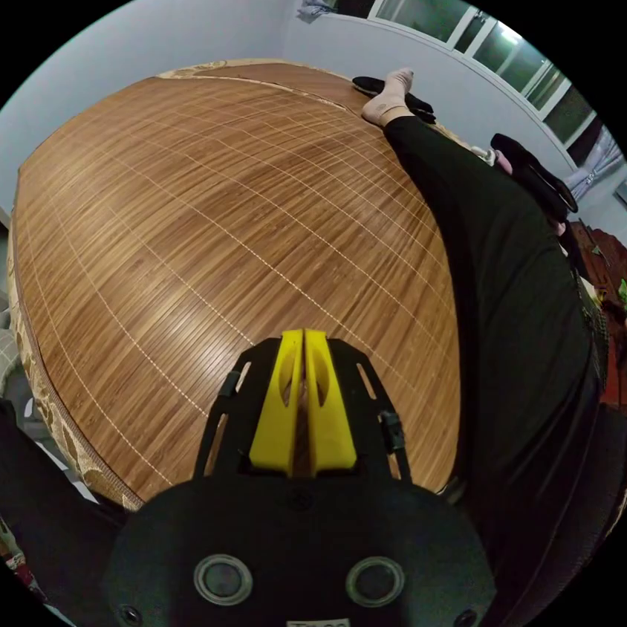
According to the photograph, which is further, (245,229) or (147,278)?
(245,229)

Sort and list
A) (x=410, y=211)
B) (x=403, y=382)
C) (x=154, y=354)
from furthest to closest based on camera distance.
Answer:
(x=410, y=211) > (x=403, y=382) > (x=154, y=354)

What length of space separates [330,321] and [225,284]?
121mm

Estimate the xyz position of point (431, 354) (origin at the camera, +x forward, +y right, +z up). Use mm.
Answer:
(257, 161, -52)

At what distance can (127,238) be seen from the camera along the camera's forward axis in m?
0.200

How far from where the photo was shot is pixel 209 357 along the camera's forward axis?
18.4 cm

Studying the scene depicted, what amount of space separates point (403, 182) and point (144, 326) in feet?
1.775

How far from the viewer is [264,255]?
0.784 feet

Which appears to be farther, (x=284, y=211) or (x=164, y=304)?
(x=284, y=211)

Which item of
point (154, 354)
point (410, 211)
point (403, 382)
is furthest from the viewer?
point (410, 211)

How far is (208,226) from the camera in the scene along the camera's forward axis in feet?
0.771

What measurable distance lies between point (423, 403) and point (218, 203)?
0.377 m

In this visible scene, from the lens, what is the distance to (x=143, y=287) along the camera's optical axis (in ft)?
0.613

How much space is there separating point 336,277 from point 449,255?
0.801 feet

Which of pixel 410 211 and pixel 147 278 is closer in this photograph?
pixel 147 278

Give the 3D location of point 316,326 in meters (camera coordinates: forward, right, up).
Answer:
(0.224, 0.004, -0.014)

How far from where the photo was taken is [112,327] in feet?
0.529

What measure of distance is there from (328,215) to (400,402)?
0.269m

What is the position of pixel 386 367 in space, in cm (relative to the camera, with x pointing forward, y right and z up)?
(23.1, 8.6, -6.1)

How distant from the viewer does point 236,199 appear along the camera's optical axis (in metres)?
0.261

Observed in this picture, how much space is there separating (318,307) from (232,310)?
9.3cm

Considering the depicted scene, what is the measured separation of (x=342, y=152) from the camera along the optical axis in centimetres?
37.9

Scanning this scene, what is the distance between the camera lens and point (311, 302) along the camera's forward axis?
233mm
